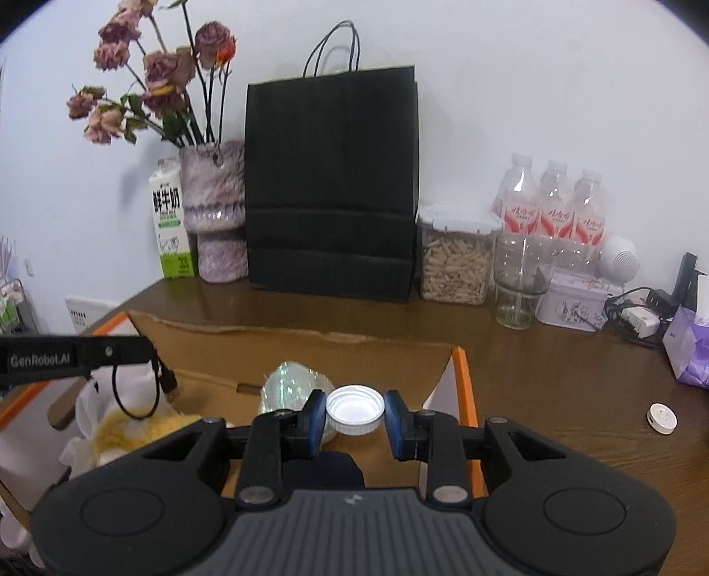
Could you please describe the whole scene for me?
A black gripper holds a small white round object above an open box with various items inside, on a dark wooden table. Behind the box are a marbled vase of flowers, a carton, a paper bag, a container of peanuts, a clear glass and several plastic bottles. A pale wall fills the background, and another small white round object lies on the right side of the table.
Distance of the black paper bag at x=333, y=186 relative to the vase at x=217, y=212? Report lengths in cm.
19.6 cm
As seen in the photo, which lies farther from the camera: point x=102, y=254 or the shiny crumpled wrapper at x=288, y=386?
Point x=102, y=254
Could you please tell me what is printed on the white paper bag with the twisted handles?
The paper bag with handles is actually black, and no printing is visible on it.
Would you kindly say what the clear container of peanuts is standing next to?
The tall paper shopping bag
